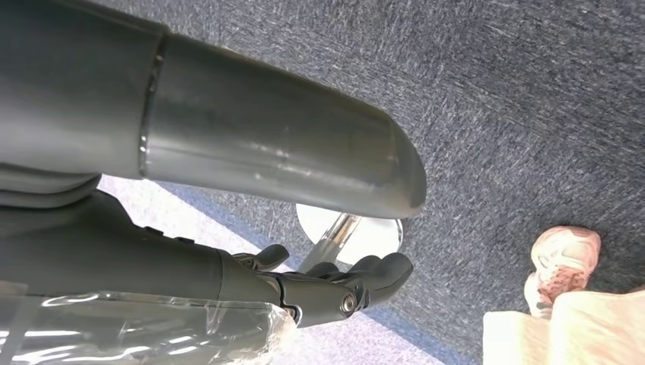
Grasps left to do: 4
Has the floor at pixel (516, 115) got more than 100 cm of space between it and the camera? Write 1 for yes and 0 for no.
0
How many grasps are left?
There are 4 grasps left to do.
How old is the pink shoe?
I can't tell the shoe's age from the photo.
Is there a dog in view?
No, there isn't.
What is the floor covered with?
Most of the floor looks like dark grey carpet, with a paler area too.
